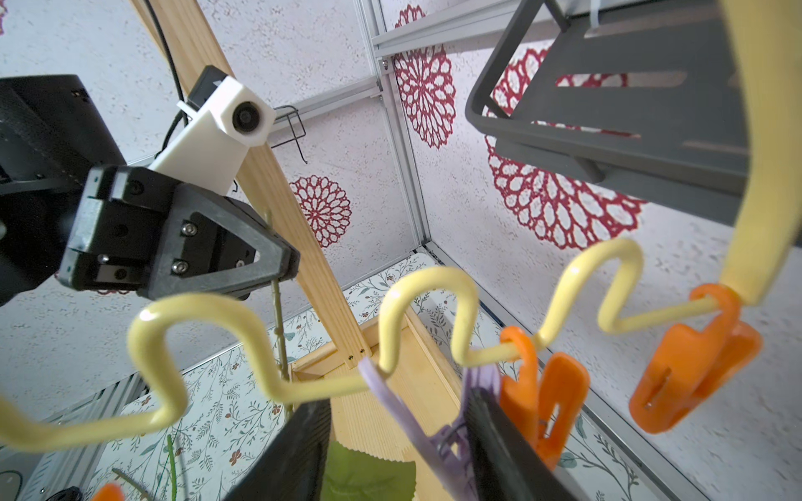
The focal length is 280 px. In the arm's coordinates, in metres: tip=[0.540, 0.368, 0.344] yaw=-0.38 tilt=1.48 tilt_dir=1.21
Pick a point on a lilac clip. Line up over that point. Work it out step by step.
Lilac clip: pixel (452, 466)
Spot straight below the gripper: (399, 405)
Gap right in the image ~ 0.014 m
Gap up in the image ~ -0.013 m
Image right, in the arm's axes = (cos(yaw), sin(yaw)) = (cos(-0.38), sin(-0.38)) = (0.929, -0.371)
Image up, in the arm's axes = (-sin(yaw), cos(yaw)) = (0.371, 0.929)
Move = gap right * image right + gap up * image up = 0.014 * (0.929, -0.371) + (-0.013) * (0.371, 0.929) = (0.008, -0.017) m
Goal = tip + move = (0.540, 0.368) + (0.008, -0.017) = (0.548, 0.351) m
Length of the move = sqrt(0.008**2 + (-0.017)**2) = 0.019 m
Lined up to begin with (within 0.02 m)? 0.019 < 0.02, so yes
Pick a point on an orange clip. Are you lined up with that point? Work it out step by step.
Orange clip: pixel (722, 347)
Spot straight below the gripper: (399, 405)
Gap right in the image ~ 0.119 m
Gap up in the image ~ 0.016 m
Image right, in the arm's axes = (cos(yaw), sin(yaw)) = (cos(-0.38), sin(-0.38)) = (0.929, -0.371)
Image up, in the arm's axes = (-sin(yaw), cos(yaw)) = (0.371, 0.929)
Move = gap right * image right + gap up * image up = 0.119 * (0.929, -0.371) + 0.016 * (0.371, 0.929) = (0.116, -0.029) m
Goal = tip + move = (0.540, 0.368) + (0.116, -0.029) = (0.656, 0.339) m
Length of the move = sqrt(0.116**2 + (-0.029)**2) = 0.120 m
Lined up (within 0.02 m)? 0.120 >= 0.02, so no
